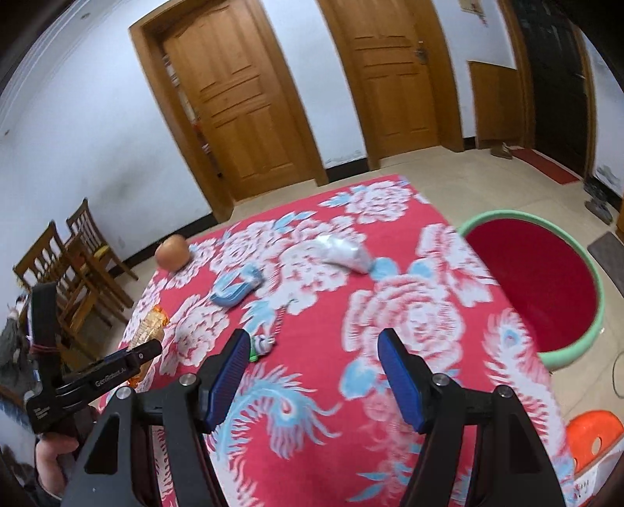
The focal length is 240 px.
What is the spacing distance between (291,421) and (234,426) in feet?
0.180

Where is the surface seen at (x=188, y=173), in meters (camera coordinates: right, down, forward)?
(-0.977, -0.771, 1.593)

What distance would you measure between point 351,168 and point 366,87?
2.433ft

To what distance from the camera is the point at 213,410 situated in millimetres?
66

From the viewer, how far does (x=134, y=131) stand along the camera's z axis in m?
1.235

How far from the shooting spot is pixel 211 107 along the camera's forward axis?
5.009 ft

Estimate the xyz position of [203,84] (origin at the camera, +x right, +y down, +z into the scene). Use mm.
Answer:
(-895, -1533, 1369)

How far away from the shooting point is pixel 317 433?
154 millimetres

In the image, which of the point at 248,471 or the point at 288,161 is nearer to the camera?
the point at 248,471

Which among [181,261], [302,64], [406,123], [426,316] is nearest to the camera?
[426,316]

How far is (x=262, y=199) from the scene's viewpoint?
6.524 feet

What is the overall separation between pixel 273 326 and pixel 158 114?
190.9 centimetres

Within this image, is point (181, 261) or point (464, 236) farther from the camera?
point (181, 261)

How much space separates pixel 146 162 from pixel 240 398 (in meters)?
2.036

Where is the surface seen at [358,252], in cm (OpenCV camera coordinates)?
(4.7, -1.9, 24.1)

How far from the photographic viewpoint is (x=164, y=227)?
1.854m

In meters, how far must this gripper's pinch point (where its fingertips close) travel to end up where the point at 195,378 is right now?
0.071

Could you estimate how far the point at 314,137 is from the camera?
1571mm

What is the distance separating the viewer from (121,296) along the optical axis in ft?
4.662

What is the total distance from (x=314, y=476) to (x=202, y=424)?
12.5cm

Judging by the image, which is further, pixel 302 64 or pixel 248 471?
pixel 302 64

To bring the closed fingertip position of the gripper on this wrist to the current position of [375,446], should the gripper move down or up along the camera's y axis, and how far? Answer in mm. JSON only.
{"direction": "down", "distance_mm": 89}

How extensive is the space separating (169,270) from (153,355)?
0.812 ft

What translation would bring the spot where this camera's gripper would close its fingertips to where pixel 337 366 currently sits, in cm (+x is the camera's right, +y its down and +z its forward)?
(2.0, 4.4, 6.4)

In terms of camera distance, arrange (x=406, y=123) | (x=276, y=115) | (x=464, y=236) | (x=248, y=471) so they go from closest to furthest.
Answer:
1. (x=248, y=471)
2. (x=464, y=236)
3. (x=276, y=115)
4. (x=406, y=123)

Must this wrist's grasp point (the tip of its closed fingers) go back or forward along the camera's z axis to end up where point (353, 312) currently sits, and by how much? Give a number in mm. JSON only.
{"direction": "forward", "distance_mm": 100}

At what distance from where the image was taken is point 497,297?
0.594ft
